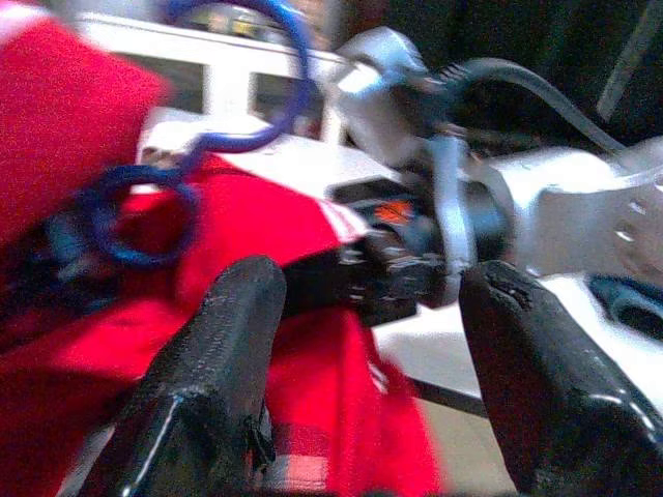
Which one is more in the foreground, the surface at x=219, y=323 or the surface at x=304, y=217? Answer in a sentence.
Of the surface at x=304, y=217 and the surface at x=219, y=323, the one nearer the lens is the surface at x=219, y=323.
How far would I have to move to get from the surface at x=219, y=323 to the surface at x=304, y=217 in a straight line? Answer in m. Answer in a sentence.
The straight-line distance between the surface at x=219, y=323 and the surface at x=304, y=217 is 0.077 m.
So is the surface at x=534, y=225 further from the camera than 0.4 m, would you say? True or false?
False
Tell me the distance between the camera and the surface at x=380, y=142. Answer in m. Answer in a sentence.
From the look of it, the surface at x=380, y=142 is 0.168 m from the camera.
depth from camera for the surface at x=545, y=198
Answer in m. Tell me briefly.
The scene depth at the surface at x=545, y=198 is 0.179 m.
